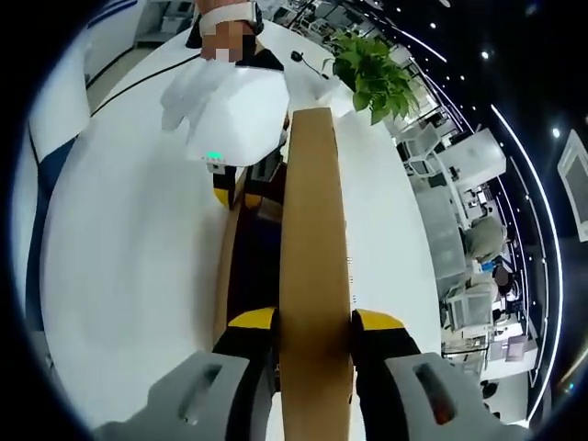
[INFO] the spot at 213,265 observed depth: 24.4 cm
[INFO] the spot at 290,302 observed depth: 10.6 cm
[INFO] the spot at 283,390 observed depth: 8.2 cm
